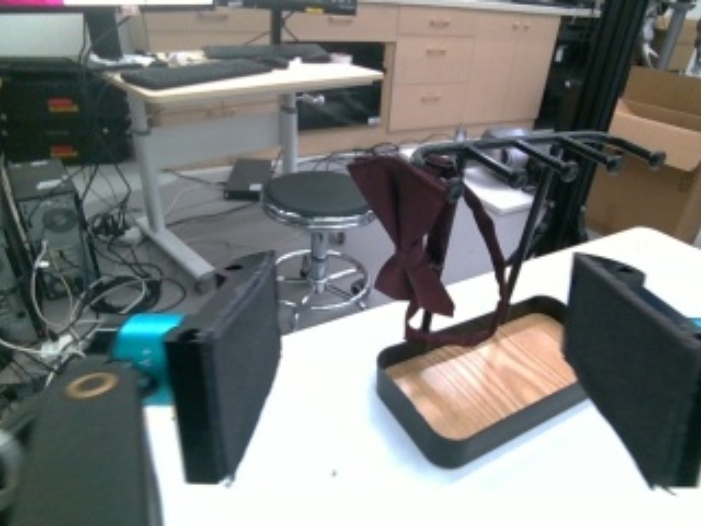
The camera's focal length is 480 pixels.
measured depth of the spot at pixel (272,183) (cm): 131
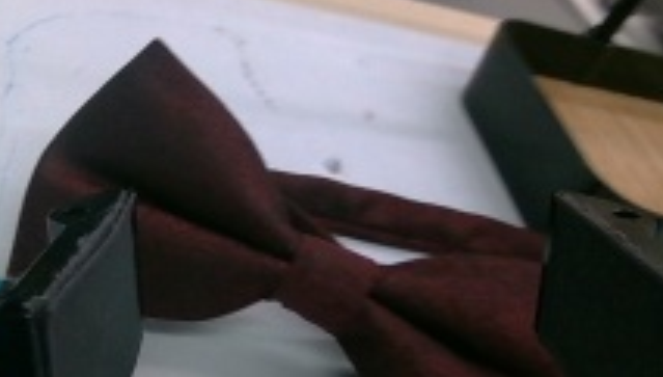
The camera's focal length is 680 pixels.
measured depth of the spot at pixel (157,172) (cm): 13
